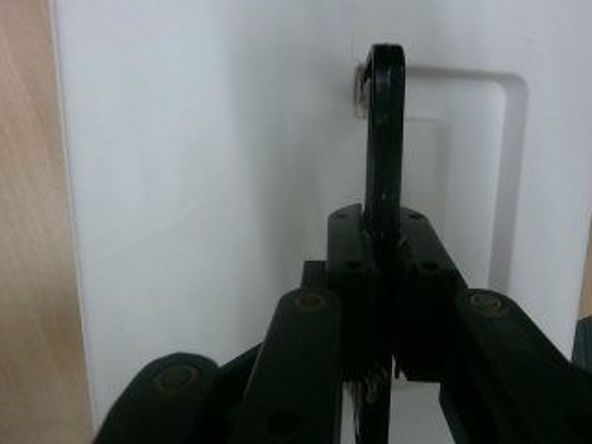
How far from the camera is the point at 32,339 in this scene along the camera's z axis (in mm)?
278

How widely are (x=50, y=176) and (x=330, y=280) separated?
9.96 inches

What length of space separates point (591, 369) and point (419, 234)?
145.8 cm

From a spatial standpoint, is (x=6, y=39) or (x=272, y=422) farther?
(x=6, y=39)

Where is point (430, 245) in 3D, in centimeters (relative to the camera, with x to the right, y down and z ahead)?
(3.0, 0.5, 8.8)

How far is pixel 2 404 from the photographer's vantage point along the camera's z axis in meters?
0.279

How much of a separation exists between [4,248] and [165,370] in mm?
262

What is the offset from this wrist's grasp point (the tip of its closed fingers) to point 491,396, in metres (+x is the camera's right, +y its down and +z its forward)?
(0.008, 0.019, -0.056)

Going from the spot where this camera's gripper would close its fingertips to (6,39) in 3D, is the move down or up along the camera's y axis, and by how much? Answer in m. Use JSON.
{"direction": "up", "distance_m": 0.116}

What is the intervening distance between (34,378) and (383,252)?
28.6 cm

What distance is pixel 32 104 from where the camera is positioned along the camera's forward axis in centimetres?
26.4

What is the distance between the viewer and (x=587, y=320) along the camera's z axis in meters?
1.133

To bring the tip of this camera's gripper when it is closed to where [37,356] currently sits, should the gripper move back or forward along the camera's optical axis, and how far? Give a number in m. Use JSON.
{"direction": "forward", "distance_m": 0.169}

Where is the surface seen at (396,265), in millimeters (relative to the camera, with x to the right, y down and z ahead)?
(23, 10, 88)

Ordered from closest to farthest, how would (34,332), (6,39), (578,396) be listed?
(578,396)
(6,39)
(34,332)

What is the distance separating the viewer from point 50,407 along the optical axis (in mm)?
285

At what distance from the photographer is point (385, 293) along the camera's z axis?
90mm

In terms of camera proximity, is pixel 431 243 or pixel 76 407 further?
pixel 76 407

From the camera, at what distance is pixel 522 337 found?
6.1 centimetres

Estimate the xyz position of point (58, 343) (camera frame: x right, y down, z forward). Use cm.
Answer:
(-15.7, 8.0, 28.2)

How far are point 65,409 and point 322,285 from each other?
28.0 centimetres

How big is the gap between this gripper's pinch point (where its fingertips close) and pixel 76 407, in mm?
273

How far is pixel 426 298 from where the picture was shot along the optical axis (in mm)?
77

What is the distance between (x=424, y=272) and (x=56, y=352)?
0.938 feet

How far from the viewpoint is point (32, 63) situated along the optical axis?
0.857 ft

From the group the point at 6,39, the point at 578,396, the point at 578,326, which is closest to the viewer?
the point at 578,396

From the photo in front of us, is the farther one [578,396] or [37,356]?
[37,356]
